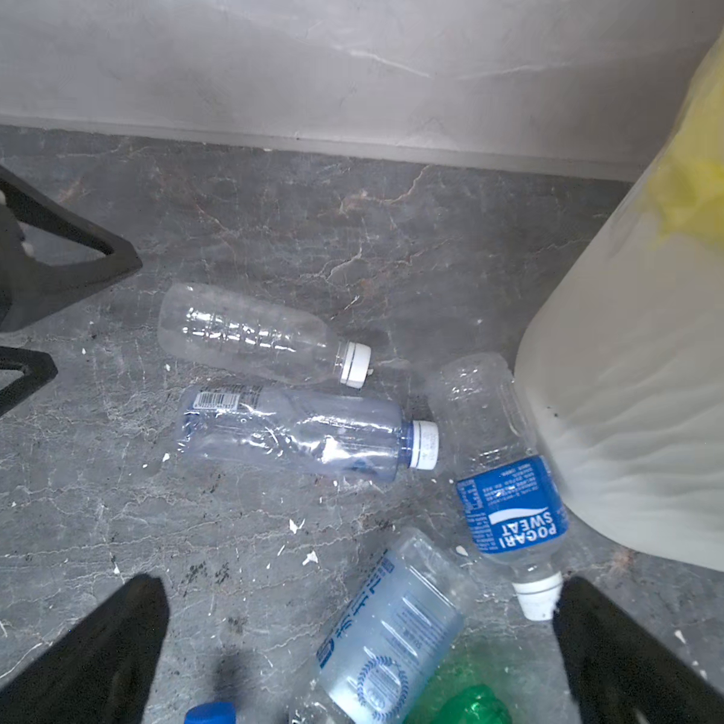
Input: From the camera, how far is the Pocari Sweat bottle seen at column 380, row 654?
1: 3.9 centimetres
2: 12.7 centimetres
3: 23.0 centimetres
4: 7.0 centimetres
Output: 3: 23.0 centimetres
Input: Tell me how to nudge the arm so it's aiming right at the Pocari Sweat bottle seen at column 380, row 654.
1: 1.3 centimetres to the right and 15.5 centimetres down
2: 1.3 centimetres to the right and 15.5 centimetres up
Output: 1: 1.3 centimetres to the right and 15.5 centimetres down
